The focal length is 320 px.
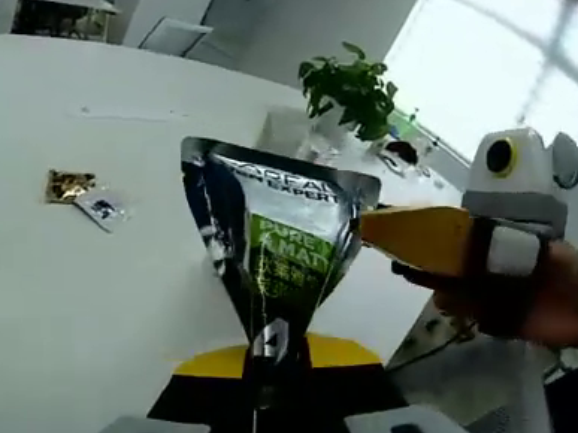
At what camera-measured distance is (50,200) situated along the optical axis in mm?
280

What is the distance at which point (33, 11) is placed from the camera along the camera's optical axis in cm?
174.2

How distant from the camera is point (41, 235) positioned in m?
0.244

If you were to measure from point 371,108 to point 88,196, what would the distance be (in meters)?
0.906

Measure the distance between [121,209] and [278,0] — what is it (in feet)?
10.743

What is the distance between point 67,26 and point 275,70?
7.853 ft

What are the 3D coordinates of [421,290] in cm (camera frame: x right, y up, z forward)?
(24.1, -13.7, 52.8)

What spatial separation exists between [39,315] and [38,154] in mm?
246

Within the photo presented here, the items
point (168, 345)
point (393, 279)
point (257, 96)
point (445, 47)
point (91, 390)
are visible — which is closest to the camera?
point (91, 390)

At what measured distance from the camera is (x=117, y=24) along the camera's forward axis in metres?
2.212

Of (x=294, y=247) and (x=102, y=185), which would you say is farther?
(x=102, y=185)

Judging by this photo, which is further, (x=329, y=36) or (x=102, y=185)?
(x=329, y=36)

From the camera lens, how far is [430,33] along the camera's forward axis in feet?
6.870

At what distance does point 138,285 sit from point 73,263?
0.223ft

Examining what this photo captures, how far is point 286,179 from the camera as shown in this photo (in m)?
0.129

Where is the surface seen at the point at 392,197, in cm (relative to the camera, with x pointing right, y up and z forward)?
(30.4, 5.2, 89.6)

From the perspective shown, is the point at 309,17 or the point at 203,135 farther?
the point at 309,17

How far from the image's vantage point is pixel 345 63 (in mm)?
2527

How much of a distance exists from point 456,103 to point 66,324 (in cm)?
262.4

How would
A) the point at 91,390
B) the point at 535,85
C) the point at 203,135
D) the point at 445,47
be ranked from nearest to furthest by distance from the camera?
the point at 91,390 < the point at 203,135 < the point at 535,85 < the point at 445,47

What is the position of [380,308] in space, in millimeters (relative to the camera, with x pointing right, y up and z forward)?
(132, -134, 431)

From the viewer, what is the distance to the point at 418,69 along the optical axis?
223.1cm

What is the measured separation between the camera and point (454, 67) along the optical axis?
2060 mm
